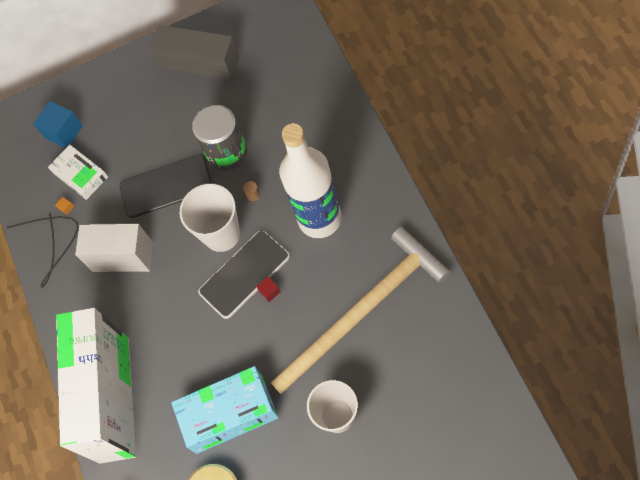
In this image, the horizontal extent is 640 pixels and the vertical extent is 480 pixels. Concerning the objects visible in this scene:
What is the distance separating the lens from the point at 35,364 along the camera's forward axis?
228.4cm

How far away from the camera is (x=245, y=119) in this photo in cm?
167.6

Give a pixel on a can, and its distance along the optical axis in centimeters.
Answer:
[220,137], 154.1 centimeters

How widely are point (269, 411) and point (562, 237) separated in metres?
1.093

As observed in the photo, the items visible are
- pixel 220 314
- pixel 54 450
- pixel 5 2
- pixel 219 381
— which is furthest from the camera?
pixel 54 450

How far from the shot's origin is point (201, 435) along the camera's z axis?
4.605ft

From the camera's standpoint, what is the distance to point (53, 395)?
2247 millimetres

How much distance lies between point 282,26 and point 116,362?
70.7 cm

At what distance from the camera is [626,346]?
2098 mm

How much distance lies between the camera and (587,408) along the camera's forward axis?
2.073 meters

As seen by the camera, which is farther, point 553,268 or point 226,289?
point 553,268

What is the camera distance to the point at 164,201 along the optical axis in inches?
63.96

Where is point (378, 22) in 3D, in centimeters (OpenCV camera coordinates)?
(16.1, -59.7, 253.4)

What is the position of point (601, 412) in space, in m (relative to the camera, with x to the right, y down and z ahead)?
(0.630, 0.386, 2.066)

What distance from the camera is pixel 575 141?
2324mm

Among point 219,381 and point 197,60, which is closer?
point 219,381

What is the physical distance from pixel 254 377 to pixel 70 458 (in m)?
0.949

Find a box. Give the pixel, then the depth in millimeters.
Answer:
(78, 172), 1649 millimeters

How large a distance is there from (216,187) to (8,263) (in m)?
1.102
